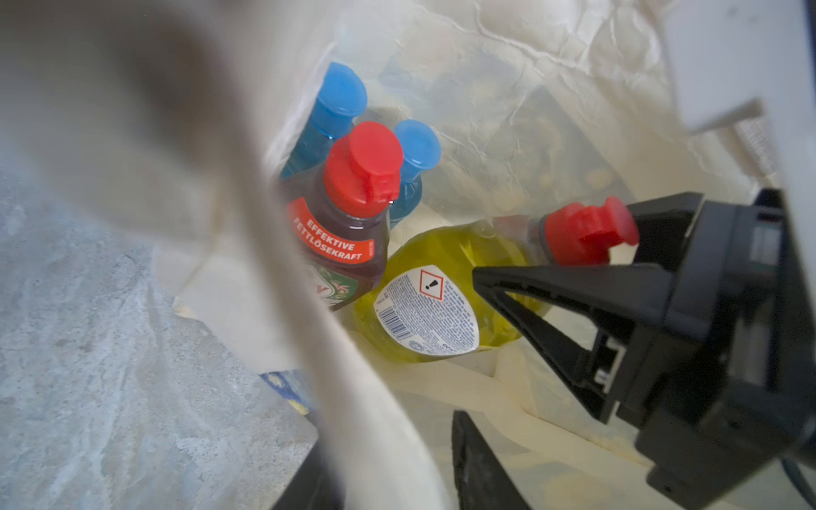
- Which direction should the yellow-green dish soap bottle located at [441, 265] be pushed, toward the camera or away from the camera, so it ends up the same distance from the lens as the red cap located at [364, 170]?
= toward the camera
- Sweeping upward from the bottom border of the picture, would the red cap located at [364, 170] be reached before the yellow-green dish soap bottle located at [441, 265]?
= no
